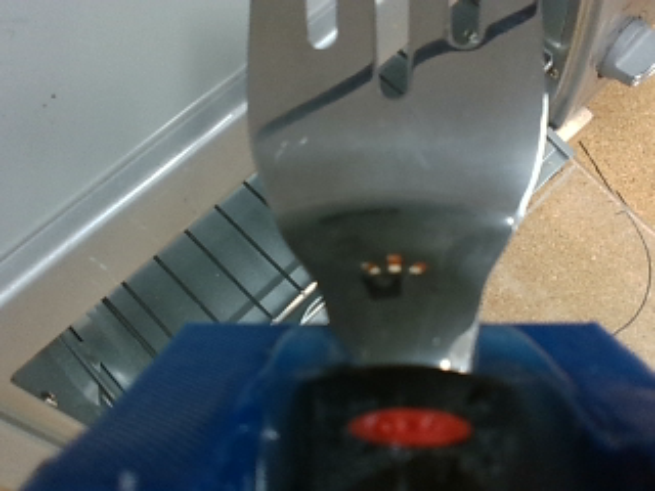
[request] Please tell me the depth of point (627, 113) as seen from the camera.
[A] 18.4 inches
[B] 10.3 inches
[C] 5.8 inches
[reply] A
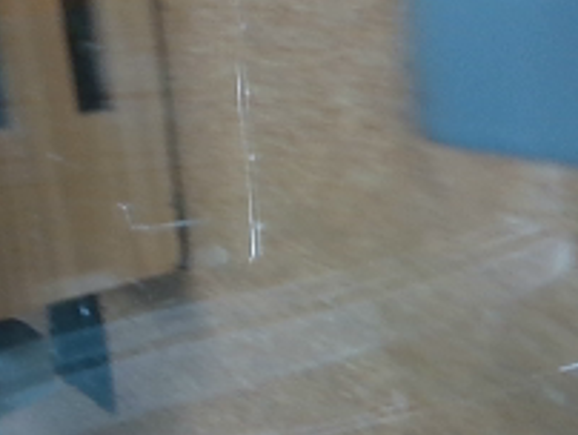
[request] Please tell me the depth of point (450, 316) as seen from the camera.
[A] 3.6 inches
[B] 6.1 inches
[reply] B
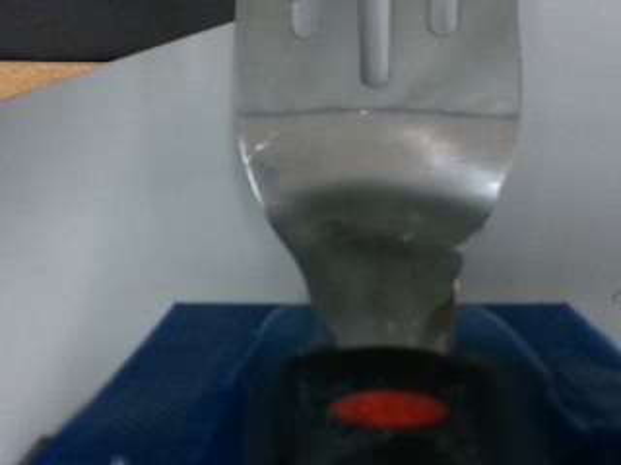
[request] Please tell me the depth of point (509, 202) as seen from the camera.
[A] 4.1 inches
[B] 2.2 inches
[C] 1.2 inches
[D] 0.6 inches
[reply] A
